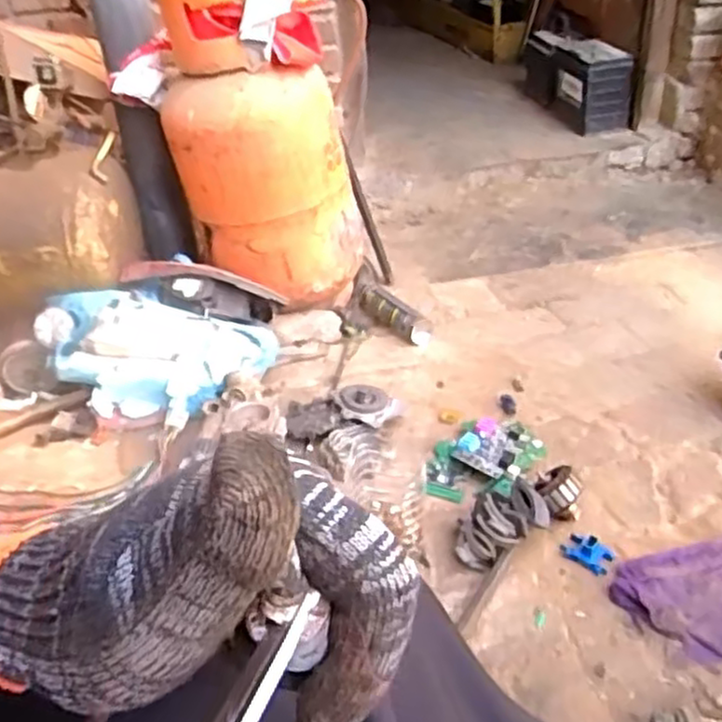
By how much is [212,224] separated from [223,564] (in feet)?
4.109

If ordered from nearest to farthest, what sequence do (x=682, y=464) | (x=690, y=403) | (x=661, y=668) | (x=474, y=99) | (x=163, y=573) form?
(x=163, y=573) → (x=661, y=668) → (x=682, y=464) → (x=690, y=403) → (x=474, y=99)

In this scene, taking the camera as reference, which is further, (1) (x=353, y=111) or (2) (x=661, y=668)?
(1) (x=353, y=111)

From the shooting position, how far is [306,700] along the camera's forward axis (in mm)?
194

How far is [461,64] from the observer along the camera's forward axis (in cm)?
272.9

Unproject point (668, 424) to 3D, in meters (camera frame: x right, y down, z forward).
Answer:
(0.461, 0.094, 1.107)

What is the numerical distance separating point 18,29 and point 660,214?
4.714 feet

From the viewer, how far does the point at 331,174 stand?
1.312m

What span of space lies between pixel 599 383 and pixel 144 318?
2.485 feet

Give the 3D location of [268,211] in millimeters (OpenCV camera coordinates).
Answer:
(-164, -267, 1295)

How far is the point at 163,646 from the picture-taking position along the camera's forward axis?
17.8cm

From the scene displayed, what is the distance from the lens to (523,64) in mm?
2460

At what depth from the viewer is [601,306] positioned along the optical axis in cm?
141.0

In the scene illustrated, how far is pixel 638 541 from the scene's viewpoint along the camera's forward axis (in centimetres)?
92.9

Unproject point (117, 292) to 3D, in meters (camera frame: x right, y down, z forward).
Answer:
(-0.418, -0.118, 1.262)

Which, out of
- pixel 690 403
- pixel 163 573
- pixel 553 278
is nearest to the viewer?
pixel 163 573

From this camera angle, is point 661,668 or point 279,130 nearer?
point 661,668

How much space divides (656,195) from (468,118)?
651 mm

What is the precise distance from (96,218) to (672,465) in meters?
0.975

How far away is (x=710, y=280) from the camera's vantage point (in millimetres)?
1438

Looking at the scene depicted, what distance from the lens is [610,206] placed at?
1.702m

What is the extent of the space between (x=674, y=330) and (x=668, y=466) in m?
0.354
